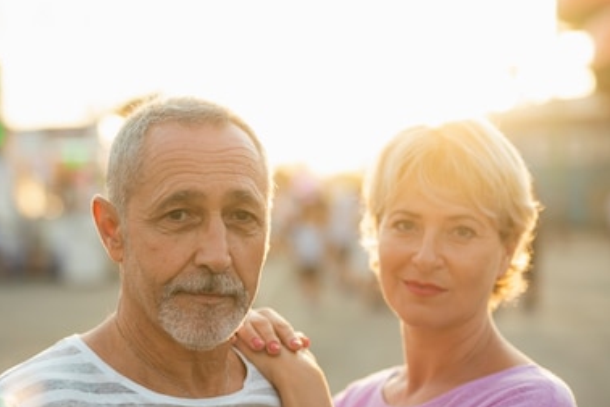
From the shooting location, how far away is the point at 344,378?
31.2ft

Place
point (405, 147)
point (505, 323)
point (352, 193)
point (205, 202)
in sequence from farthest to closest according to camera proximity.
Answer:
1. point (352, 193)
2. point (505, 323)
3. point (405, 147)
4. point (205, 202)

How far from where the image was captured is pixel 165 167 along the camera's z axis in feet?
6.82

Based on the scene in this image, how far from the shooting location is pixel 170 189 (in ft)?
6.76

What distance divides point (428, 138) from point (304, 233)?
1403cm

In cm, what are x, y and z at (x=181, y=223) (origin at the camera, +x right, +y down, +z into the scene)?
(-26, 4, 210)

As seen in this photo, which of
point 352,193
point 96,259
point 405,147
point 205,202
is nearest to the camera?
point 205,202

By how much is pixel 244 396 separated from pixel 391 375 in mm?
754

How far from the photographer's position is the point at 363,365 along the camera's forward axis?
10.4 m

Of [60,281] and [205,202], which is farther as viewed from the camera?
[60,281]

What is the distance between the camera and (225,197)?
2.10 m

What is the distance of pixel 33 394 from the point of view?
75.4 inches

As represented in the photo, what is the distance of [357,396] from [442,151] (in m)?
0.79

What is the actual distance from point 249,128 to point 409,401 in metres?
0.87

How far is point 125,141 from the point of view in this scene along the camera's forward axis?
2.15 meters

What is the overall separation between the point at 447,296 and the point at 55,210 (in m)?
26.7

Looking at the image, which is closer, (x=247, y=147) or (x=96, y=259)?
(x=247, y=147)

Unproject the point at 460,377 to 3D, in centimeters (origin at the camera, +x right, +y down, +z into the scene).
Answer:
(38, 43, 252)

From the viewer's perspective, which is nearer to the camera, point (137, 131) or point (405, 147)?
point (137, 131)

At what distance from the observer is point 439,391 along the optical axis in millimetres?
2532

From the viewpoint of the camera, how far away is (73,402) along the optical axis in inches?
76.7

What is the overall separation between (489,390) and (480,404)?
49 millimetres

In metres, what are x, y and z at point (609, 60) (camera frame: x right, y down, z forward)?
(10.27, -4.83, 35.42)
